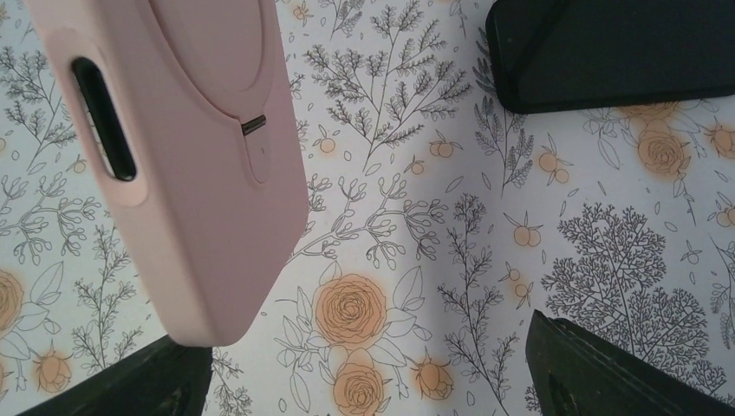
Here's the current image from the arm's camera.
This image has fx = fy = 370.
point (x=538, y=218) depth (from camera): 8.3 in
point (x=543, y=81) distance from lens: 8.6 in
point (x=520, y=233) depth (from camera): 8.2 in
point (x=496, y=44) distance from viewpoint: 8.9 in
